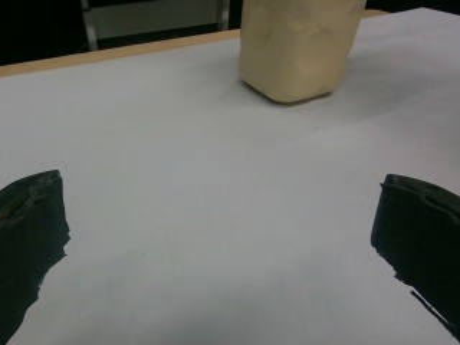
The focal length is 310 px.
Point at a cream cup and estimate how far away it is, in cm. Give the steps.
Location: (301, 45)
Opposite edges: (240, 51), (348, 51)
Size in the image = 348 - 240 = 108 px
True size ~ 9.6 cm
Distance = focal length * true size / size in the image = 310 * 9.6 / 108 = 27.6 cm
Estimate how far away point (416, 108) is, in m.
0.289
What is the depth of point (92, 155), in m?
0.239
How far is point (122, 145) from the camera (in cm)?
24.8
